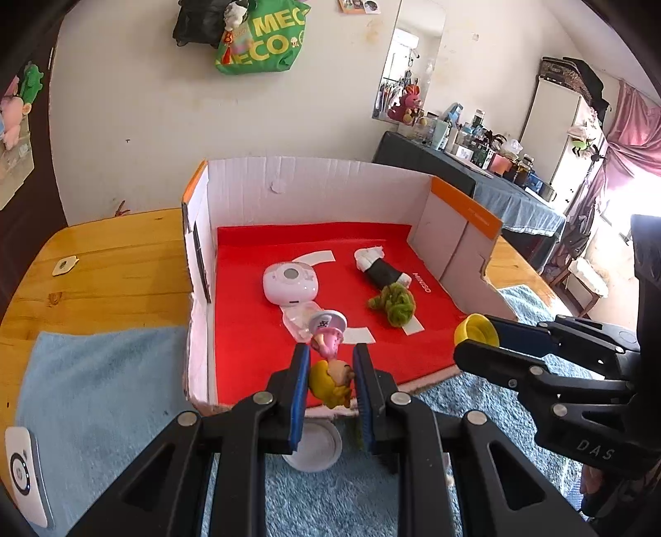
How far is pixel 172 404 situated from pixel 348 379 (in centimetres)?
13.8

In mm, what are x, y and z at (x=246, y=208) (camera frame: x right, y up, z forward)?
(-94, 86, 259)

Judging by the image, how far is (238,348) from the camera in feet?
0.62

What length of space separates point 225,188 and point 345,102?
1.13m

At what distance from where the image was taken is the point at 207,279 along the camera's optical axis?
0.682ft

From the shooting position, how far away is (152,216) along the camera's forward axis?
0.32 metres

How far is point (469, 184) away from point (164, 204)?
1.39 m

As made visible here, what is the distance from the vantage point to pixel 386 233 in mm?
339

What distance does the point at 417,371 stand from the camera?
19.7 cm

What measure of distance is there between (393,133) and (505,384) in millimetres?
1352

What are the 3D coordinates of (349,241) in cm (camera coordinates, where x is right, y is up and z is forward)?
(2.3, 5.8, 32.7)

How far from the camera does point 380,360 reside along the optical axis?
0.20 meters

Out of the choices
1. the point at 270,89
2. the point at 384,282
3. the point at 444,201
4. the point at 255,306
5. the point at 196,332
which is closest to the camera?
the point at 196,332

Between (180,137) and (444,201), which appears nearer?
(444,201)

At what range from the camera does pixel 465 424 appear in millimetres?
63

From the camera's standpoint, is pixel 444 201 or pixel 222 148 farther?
pixel 222 148

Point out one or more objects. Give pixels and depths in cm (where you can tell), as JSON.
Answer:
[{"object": "white round lid", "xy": [315, 447], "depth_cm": 14.5}, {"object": "wooden table", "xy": [115, 264], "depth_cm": 23.7}, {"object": "cardboard box", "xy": [313, 190], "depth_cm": 27.3}, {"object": "white gadget", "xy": [24, 483]}]

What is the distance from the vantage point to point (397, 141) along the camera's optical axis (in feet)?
3.54
